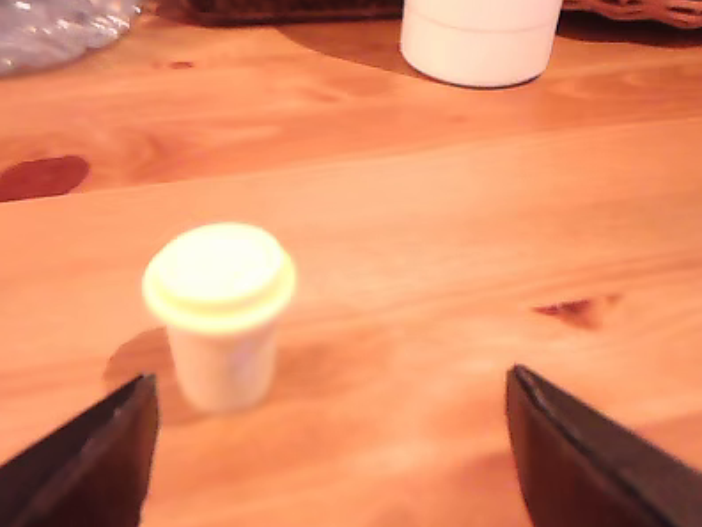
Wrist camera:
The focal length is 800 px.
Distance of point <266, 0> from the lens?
about 390 mm
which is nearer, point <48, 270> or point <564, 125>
point <48, 270>
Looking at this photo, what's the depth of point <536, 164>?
about 311 mm
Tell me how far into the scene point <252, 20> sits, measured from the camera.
about 398 mm
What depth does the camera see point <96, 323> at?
about 230 mm
